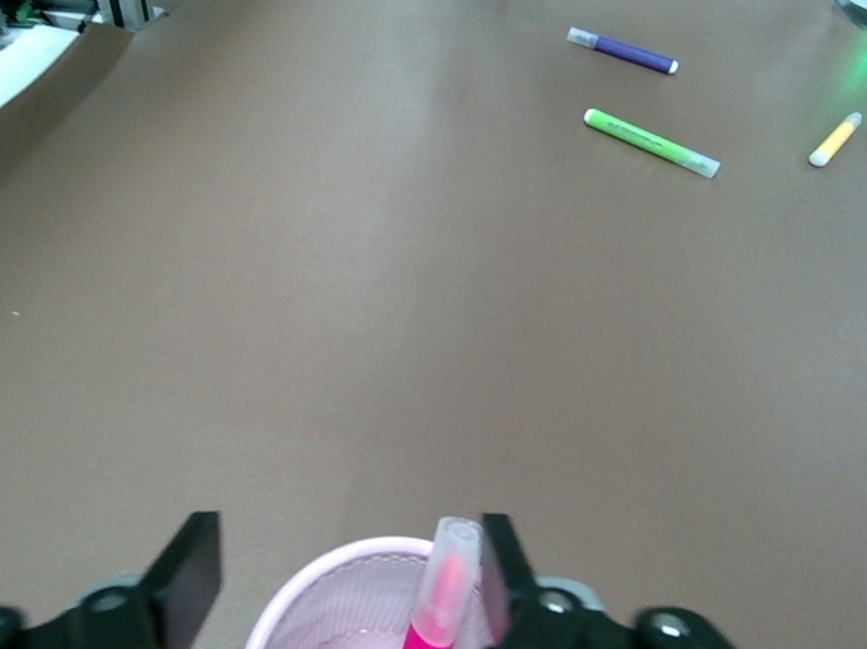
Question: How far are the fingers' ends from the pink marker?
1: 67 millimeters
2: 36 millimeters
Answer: 2: 36 millimeters

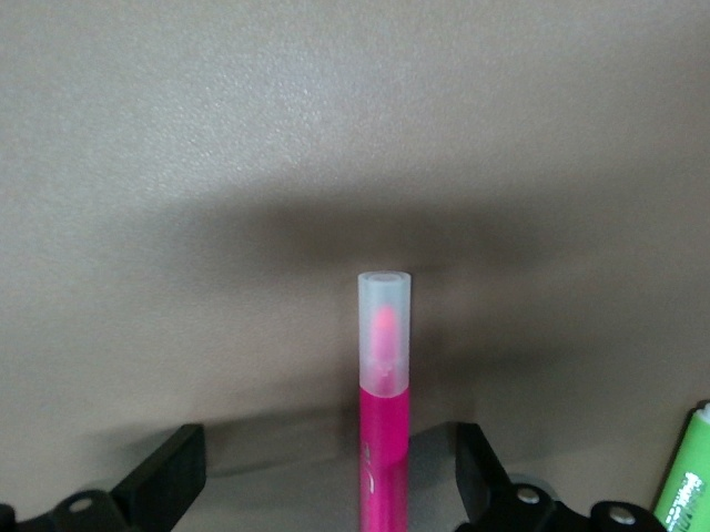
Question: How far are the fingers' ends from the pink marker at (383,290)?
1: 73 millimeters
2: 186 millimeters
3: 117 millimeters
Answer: 1: 73 millimeters

